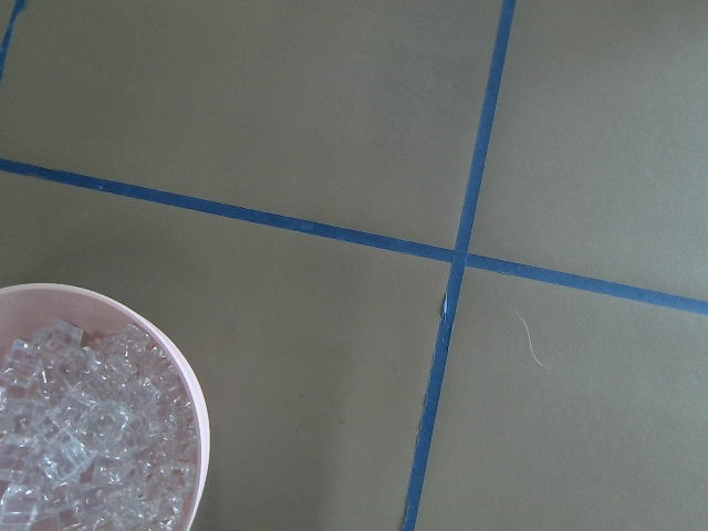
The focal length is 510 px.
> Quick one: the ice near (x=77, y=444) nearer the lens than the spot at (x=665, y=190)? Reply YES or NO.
YES
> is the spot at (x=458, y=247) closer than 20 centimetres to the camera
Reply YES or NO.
NO
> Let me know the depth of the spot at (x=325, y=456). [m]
about 0.378 metres
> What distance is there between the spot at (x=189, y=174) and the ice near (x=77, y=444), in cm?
about 20.9 centimetres
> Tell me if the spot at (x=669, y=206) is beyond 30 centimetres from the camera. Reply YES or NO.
YES
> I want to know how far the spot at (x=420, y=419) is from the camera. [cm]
about 38.0 centimetres
